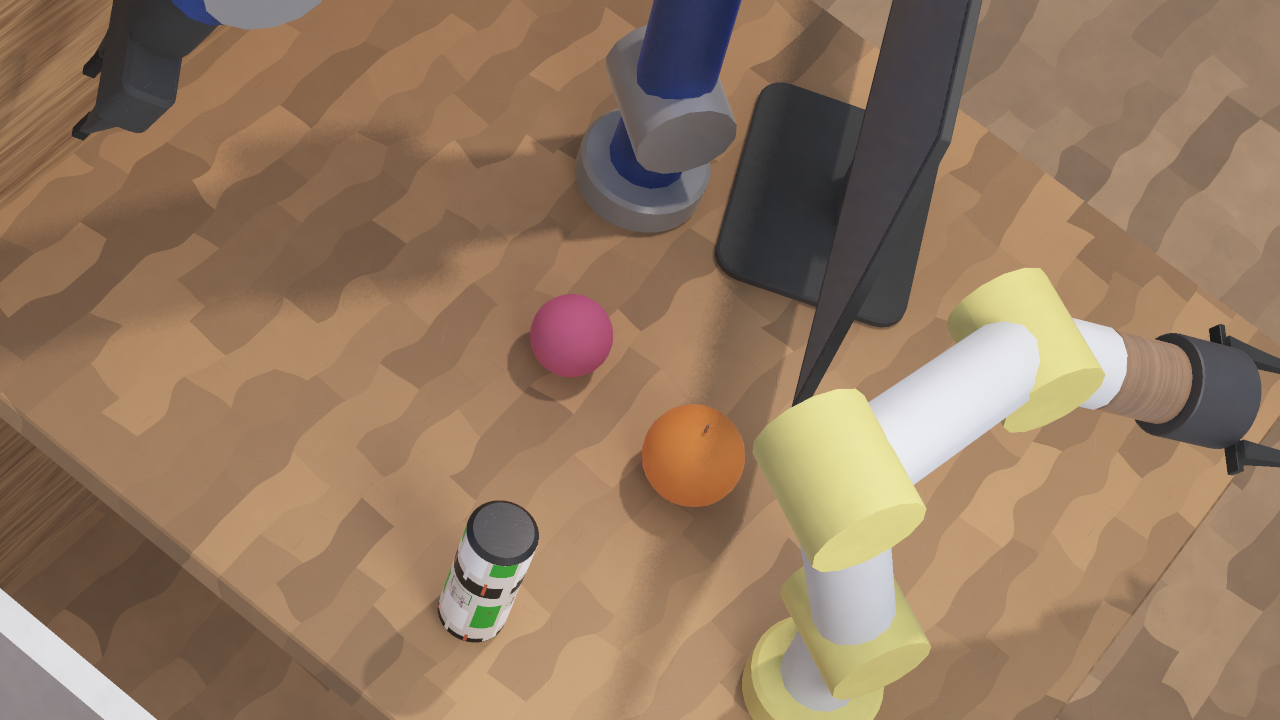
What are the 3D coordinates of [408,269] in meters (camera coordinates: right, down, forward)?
(-0.189, -0.074, 2.193)

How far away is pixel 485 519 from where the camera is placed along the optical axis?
1.931 m

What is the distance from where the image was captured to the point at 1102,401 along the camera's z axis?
191.7 cm

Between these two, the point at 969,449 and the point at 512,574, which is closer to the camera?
the point at 512,574

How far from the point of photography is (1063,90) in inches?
135.35

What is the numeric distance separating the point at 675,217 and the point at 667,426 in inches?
9.35

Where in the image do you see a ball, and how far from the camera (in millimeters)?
(571,335), 2121 millimeters

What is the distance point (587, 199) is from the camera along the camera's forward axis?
2.262 m

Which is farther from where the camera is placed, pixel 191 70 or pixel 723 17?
pixel 191 70

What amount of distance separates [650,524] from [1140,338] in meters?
0.421

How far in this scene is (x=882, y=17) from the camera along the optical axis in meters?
3.433

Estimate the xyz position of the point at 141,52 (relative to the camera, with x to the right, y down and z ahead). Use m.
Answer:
(-0.346, -0.213, 1.867)

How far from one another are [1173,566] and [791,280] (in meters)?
1.004

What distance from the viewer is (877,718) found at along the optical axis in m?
2.073

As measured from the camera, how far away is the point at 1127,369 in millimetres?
1914

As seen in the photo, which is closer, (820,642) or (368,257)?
(820,642)

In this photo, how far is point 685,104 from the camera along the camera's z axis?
2142 mm

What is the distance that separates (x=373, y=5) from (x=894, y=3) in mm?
449
